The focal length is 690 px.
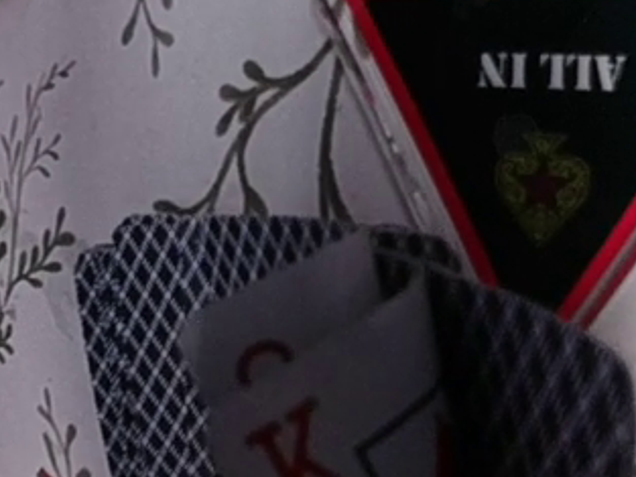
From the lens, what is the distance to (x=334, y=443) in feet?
0.24

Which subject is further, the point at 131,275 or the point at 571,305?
the point at 131,275

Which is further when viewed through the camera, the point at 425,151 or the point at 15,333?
the point at 15,333

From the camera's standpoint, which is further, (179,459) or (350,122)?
(179,459)

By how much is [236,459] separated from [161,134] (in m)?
0.07

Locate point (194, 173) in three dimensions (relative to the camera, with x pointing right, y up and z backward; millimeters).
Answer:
(-21, 11, -118)

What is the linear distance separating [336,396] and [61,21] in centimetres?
10.0

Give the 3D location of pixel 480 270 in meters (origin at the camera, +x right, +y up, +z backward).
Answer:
(0.022, -0.005, -0.091)

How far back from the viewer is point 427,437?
0.08 metres

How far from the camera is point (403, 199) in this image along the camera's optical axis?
0.10 meters

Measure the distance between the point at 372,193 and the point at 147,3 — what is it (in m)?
0.06

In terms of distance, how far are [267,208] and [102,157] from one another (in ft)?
0.13

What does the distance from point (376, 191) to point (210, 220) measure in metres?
0.03

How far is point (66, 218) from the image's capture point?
0.453ft

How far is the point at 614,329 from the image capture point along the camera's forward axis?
0.280ft

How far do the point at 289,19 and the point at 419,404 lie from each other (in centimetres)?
6.0

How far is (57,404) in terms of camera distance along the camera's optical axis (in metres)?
0.15

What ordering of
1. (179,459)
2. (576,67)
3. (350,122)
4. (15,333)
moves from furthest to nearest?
(15,333), (179,459), (350,122), (576,67)

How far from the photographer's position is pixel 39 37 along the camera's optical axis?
0.14 m

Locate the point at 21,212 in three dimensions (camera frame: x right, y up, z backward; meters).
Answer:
(-0.067, 0.005, -0.147)

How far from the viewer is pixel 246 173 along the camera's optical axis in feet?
0.37

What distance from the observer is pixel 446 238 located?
0.09m

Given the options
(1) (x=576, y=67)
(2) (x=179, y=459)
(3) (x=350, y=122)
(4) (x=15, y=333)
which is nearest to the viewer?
(1) (x=576, y=67)
